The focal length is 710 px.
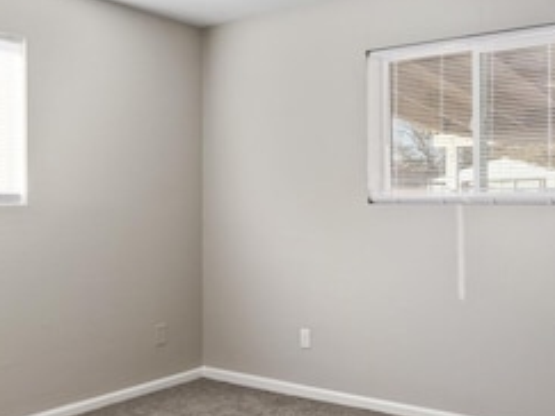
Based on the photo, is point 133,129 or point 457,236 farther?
point 133,129

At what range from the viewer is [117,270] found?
432 centimetres

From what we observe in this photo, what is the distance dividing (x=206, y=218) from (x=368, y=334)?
1.43 m

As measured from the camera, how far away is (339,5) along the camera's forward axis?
4.17m

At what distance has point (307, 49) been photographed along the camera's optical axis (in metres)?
4.32

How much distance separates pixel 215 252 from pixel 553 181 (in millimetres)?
2277

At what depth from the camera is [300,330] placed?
4.39 metres

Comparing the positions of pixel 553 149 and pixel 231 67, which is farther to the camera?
pixel 231 67

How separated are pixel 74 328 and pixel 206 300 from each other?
1035mm

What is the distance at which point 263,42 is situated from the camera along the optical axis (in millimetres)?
4530

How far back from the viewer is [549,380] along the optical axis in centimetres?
340

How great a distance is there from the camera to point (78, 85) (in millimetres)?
4089

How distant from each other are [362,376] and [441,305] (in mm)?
687

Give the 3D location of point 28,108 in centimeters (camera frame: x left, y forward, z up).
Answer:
(131, 384, 53)

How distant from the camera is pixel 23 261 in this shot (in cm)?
382

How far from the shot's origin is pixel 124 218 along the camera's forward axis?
14.3ft

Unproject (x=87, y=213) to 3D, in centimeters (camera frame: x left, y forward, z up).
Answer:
(108, 415, -3)

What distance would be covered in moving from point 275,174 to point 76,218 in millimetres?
1216

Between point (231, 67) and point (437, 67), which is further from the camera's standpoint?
point (231, 67)

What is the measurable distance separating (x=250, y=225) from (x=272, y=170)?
0.40 meters

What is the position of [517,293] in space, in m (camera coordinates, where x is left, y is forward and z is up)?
(-1.20, 3.50, -0.43)
